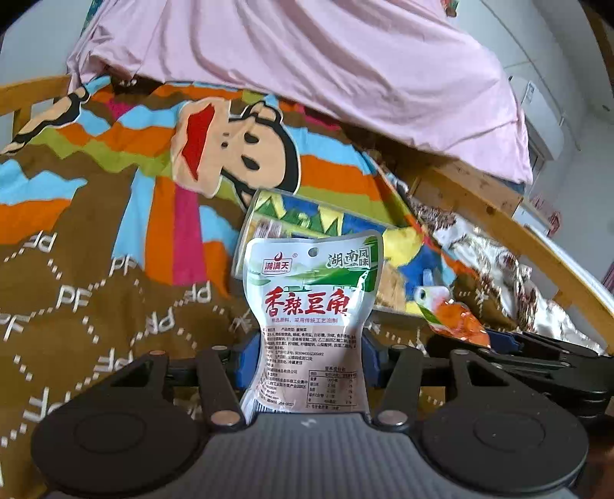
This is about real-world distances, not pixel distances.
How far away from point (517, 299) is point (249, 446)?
58.6 cm

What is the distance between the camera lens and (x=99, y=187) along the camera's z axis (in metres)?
0.280

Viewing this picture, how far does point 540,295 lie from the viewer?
437 millimetres

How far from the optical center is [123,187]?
0.310 m

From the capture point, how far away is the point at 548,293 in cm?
48.3

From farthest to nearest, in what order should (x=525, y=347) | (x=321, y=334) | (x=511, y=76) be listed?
(x=511, y=76), (x=525, y=347), (x=321, y=334)

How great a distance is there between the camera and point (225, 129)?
532 mm

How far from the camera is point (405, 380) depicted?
0.077 meters

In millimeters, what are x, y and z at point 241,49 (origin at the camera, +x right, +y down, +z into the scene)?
(-191, -608, 610)

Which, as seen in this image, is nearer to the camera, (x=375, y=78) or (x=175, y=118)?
(x=175, y=118)

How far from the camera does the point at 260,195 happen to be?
526 millimetres

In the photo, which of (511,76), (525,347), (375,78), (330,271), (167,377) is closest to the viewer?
(167,377)

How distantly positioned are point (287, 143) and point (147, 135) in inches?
12.41

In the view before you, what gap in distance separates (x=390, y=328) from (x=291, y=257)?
258 mm

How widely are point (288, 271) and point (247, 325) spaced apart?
0.483 ft

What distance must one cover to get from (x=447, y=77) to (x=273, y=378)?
938 millimetres

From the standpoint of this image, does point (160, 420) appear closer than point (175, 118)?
Yes

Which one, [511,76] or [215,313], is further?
[511,76]

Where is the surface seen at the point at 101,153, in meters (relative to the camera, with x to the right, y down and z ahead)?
(-0.333, -0.181, 0.340)

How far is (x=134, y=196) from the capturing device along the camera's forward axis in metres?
0.324

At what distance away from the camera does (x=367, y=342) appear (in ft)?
0.409

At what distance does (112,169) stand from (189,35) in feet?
1.866

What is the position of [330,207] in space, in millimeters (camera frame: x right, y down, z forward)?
(42, -119, 560)
